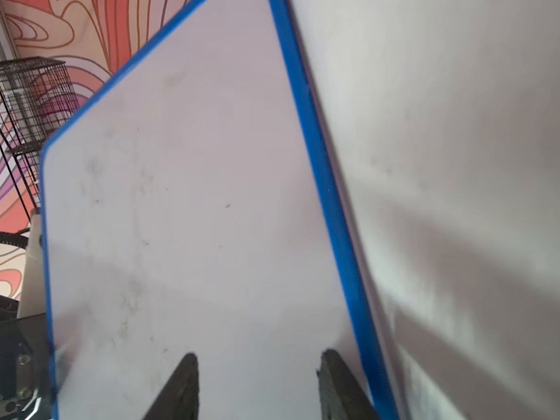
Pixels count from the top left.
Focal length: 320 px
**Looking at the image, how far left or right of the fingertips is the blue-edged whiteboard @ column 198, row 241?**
Left 3.1cm.

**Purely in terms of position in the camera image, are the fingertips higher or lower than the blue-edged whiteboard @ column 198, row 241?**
Lower.

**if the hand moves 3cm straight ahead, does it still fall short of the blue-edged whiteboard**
Yes.

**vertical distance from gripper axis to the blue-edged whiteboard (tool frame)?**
Up 0.4cm.

